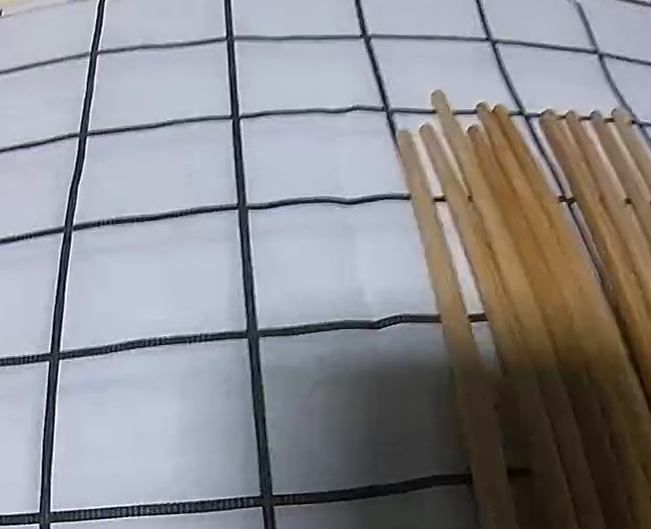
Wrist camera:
Depth of pixel (22, 321) from the viewer? Use centimeters. A rough figure will do.
14 centimetres
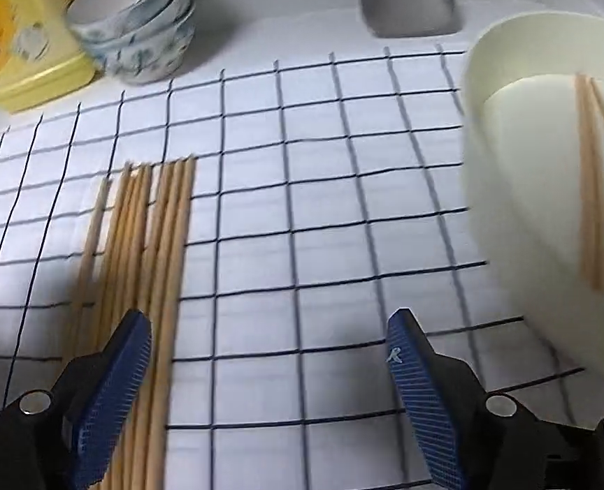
Depth of pixel (87, 427) from the viewer? Use centimeters. A rough figure will do.
7 centimetres
